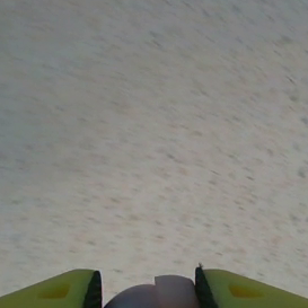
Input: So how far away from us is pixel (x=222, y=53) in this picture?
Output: roughly 33.8 centimeters
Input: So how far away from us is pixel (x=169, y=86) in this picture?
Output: roughly 35.5 centimeters
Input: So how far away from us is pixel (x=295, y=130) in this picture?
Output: roughly 30.6 centimeters
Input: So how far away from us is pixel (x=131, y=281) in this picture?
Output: roughly 34.6 centimeters
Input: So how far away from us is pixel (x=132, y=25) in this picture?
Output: roughly 37.9 centimeters
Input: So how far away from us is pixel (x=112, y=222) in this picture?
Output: roughly 36.1 centimeters
